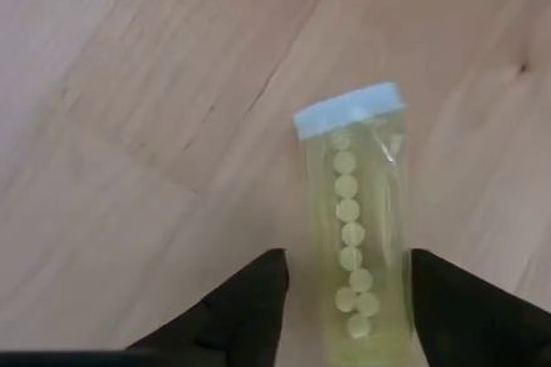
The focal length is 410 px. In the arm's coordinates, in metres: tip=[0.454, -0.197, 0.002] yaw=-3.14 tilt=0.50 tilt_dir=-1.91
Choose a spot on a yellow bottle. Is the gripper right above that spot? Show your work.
Yellow bottle: pixel (359, 232)
Going straight down, the gripper lands at: (340, 270)
Gap right in the picture ≈ 0.005 m
Gap up in the picture ≈ 0.010 m
Picture right, in the arm's axes = (cos(yaw), sin(yaw)) = (cos(-3.14), sin(-3.14)) = (-1.000, -0.002)
Picture up, in the arm's axes = (-sin(yaw), cos(yaw)) = (0.002, -1.000)
Move = gap right · picture right + gap up · picture up = 0.005 · (-1.000, -0.002) + 0.010 · (0.002, -1.000) = (-0.005, -0.010) m
Goal = tip + move = (0.454, -0.197) + (-0.005, -0.010) = (0.449, -0.207) m
Distance to move = √((-0.005)² + (-0.010)²) = 0.011 m
Lined up (within 0.02 m)? 0.011 < 0.02, so yes
